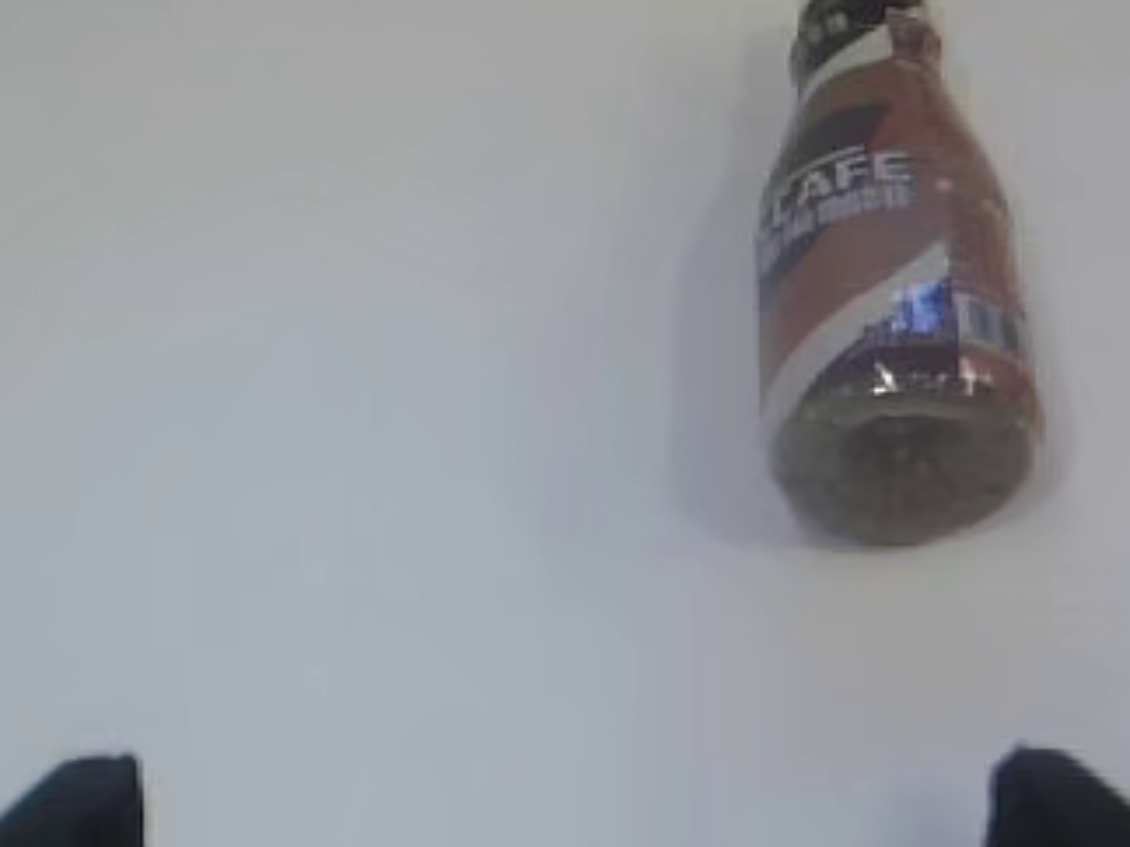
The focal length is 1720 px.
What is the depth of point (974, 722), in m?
0.36
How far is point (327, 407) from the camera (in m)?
0.43
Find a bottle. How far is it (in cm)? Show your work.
Location: (893, 348)
Opposite edges: (757, 266), (1009, 225)
Apparent size = √((1009 − 757)² + (266 − 225)²) = 255 px
Physical size ≈ 5.5 cm
Depth = focal length × physical size / apparent size = 1720 × 5.5 / 255 = 37.1 cm
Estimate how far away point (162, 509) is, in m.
0.42
